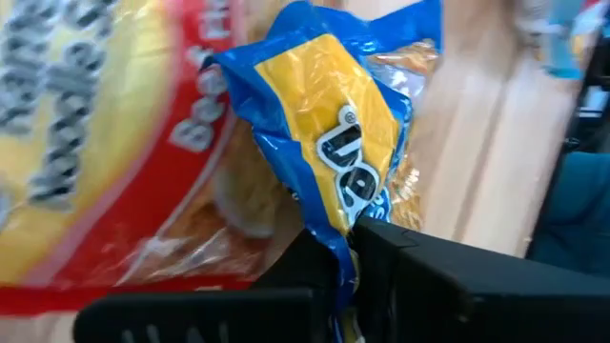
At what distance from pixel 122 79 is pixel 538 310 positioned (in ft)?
0.364

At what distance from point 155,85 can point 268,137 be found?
0.147 ft

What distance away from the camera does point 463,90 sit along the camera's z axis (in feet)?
0.686

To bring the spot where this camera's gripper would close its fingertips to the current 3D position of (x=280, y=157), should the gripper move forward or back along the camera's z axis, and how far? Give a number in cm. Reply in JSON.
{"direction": "back", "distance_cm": 2.7}

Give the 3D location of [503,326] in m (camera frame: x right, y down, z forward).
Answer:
(0.023, 0.018, 0.036)

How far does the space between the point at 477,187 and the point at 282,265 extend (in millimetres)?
221

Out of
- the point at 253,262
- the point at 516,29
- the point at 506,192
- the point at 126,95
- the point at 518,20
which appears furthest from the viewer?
the point at 506,192

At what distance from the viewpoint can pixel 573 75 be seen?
22.2cm

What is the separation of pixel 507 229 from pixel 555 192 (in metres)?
0.097

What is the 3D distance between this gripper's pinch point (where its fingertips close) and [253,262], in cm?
4.4

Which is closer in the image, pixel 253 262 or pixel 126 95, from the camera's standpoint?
pixel 126 95

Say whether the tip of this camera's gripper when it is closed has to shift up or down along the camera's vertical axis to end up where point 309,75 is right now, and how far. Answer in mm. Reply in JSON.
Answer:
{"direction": "up", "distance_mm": 47}

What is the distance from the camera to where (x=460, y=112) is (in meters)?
0.211

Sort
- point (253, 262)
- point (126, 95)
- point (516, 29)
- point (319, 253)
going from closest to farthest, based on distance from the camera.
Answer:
1. point (319, 253)
2. point (126, 95)
3. point (253, 262)
4. point (516, 29)

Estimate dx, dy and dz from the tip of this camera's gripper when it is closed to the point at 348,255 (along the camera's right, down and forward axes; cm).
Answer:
(0.0, 0.1, -3.3)

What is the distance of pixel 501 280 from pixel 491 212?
251mm

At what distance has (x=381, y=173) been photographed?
0.091 meters

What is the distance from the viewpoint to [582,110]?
0.315 m

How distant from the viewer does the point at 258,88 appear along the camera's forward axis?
3.24 inches

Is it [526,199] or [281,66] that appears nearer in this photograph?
[281,66]

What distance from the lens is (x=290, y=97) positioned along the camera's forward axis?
0.274ft

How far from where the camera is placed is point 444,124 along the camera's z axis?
0.203 meters

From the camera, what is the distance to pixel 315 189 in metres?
0.082

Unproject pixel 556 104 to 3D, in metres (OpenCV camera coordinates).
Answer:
(0.241, -0.069, 0.296)

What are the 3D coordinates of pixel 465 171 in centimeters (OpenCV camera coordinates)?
(11.6, -0.2, 22.7)

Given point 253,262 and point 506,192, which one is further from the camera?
point 506,192

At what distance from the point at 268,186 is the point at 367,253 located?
64mm
